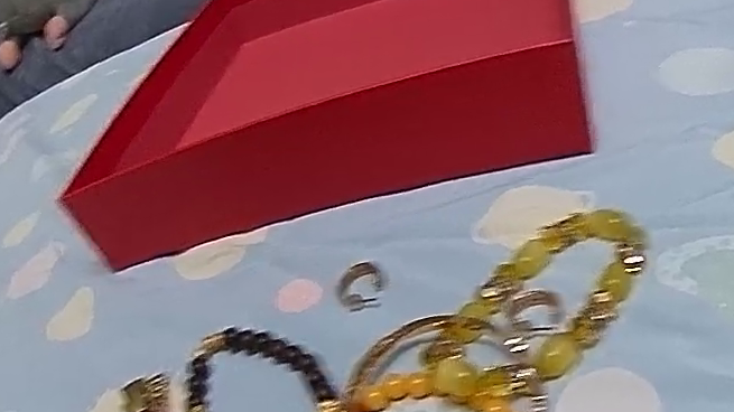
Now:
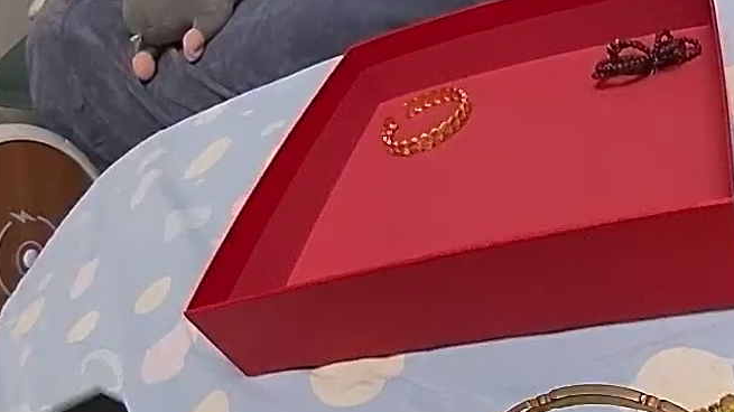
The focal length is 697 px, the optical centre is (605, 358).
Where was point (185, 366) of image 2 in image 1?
[51, 277]
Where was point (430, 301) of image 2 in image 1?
[295, 160]
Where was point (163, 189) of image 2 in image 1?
[29, 143]
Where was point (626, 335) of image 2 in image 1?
[476, 183]
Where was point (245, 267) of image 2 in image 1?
[116, 169]
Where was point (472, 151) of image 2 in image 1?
[331, 69]
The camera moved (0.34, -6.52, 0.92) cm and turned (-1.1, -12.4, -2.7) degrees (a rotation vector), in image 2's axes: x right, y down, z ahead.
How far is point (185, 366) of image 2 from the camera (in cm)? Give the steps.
Same point in image 1: (51, 277)
Lens distortion: too large to triangulate
Depth by eye ≈ 32.7 cm
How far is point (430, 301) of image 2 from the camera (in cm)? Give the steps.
Same point in image 1: (295, 160)
Lens distortion: too large to triangulate
Depth by eye ≈ 25.3 cm
